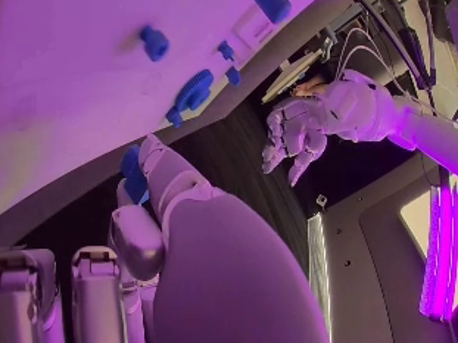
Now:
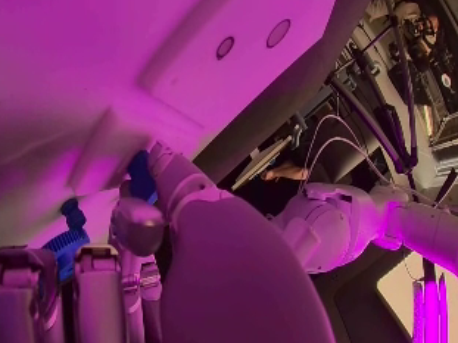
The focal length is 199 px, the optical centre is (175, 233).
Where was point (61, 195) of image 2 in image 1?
[222, 37]
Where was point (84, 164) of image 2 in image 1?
[242, 21]
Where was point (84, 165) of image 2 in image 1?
[242, 21]
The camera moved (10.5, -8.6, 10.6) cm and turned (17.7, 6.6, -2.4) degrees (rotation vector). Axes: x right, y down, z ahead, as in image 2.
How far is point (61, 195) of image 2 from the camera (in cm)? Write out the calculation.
Same point in image 1: (222, 37)
Lens distortion: too large to triangulate
Depth by eye ~ 11.2 cm
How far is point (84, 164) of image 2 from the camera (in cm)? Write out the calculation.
Same point in image 1: (242, 21)
Lens distortion: too large to triangulate
Depth by eye ~ 10.1 cm
